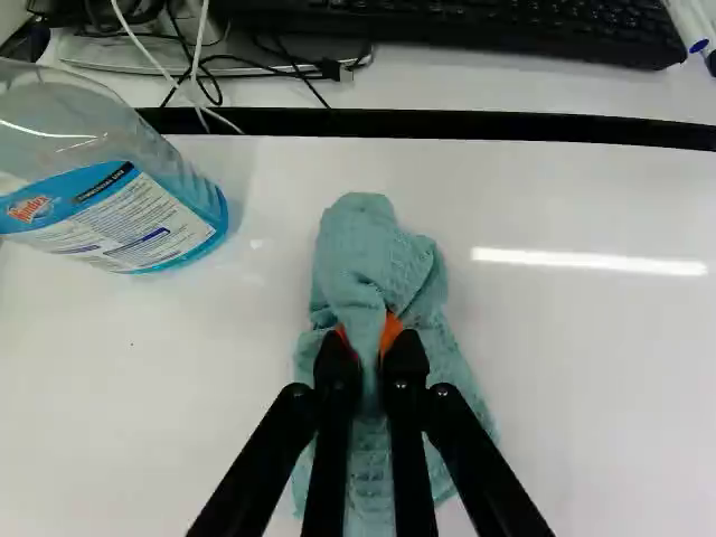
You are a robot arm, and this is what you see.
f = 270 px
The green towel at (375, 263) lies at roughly 14.7 cm from the camera.
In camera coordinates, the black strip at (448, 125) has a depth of 25.5 cm.
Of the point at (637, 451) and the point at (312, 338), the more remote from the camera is the point at (637, 451).
